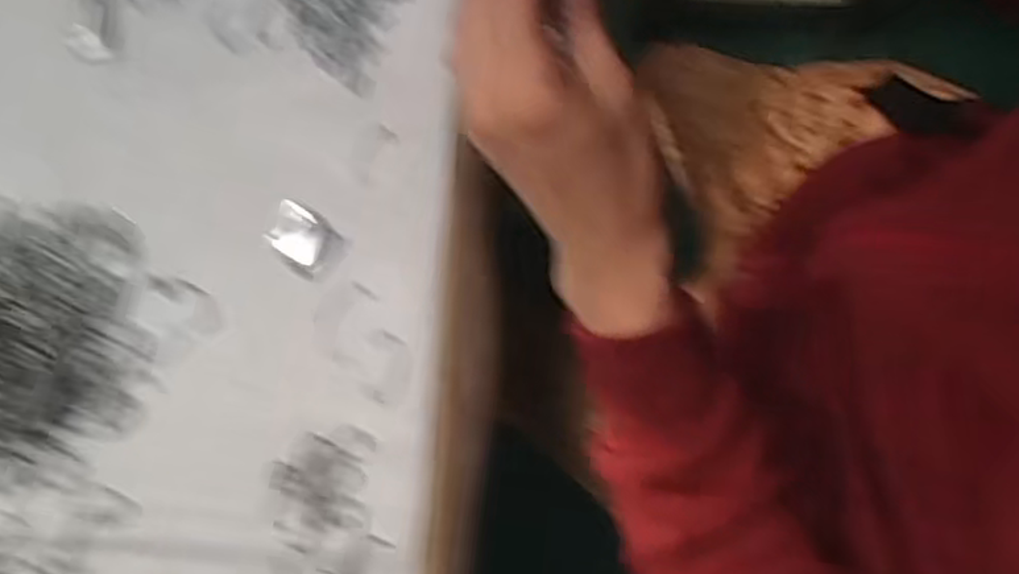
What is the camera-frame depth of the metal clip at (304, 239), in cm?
49.6
